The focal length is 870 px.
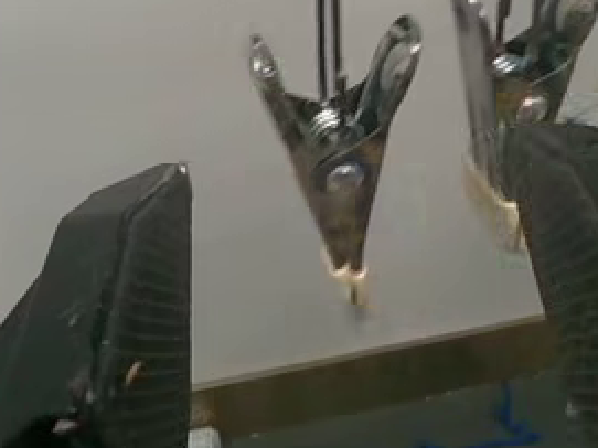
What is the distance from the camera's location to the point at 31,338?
2.88 inches

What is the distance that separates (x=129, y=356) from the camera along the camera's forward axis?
0.076 metres

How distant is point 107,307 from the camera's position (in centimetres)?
7.6

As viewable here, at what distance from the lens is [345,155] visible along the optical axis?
251 mm

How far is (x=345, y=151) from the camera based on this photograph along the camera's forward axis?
0.250 metres
